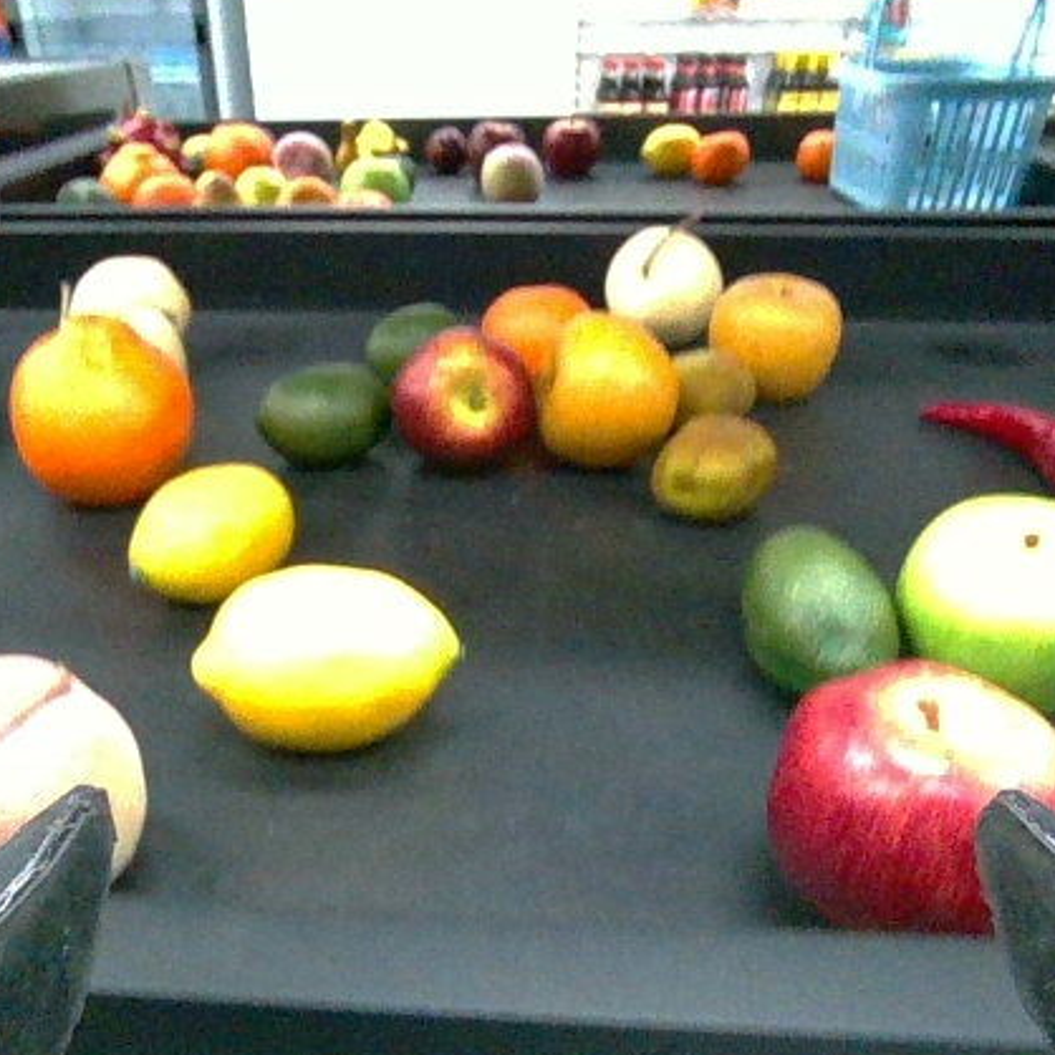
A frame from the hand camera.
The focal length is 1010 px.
Depth reading at the avocado? Round it. Tell me briefly. -> Roughly 39 cm.
Tell me how far into the scene the red apple at [922, 791] sits, measured from the camera. Round it. Tell me briefly. -> Somewhere near 25 cm.
If you measured from the camera, would the rounder yellow fruit or the green apple at [1023, 596] be closer? Tell me briefly. -> The green apple sits closer.
In the real world, how wide is the lemon? Round it. Tell me briefly. -> About 8 cm, judging by the image.
Which is nearest the camera out of the lemon and the red chilli? Tell me briefly. -> The lemon is nearer the lens.
